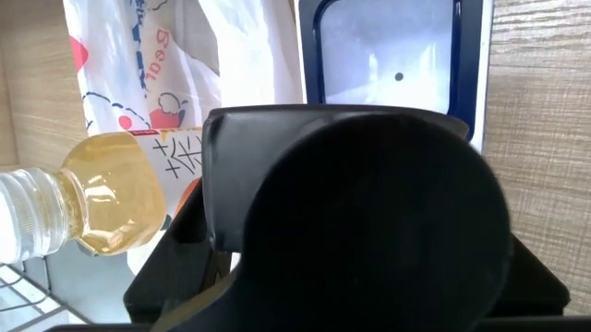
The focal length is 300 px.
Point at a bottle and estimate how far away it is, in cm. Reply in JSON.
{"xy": [102, 203], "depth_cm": 14.0}
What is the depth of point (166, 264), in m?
0.07
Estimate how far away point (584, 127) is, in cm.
17.6
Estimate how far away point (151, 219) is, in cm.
15.8
